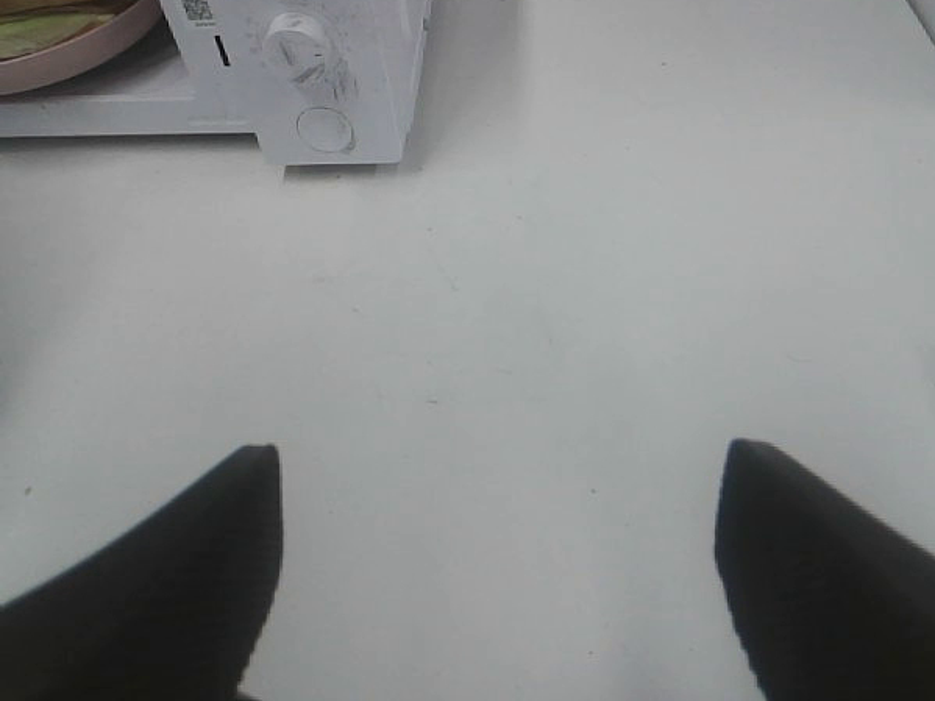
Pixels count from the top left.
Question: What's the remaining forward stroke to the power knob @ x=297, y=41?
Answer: 0.356 m.

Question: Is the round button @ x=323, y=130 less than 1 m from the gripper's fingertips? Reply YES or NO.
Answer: YES.

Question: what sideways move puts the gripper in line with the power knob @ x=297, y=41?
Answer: 0.104 m left.

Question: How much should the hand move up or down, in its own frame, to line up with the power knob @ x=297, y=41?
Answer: 0.049 m up.

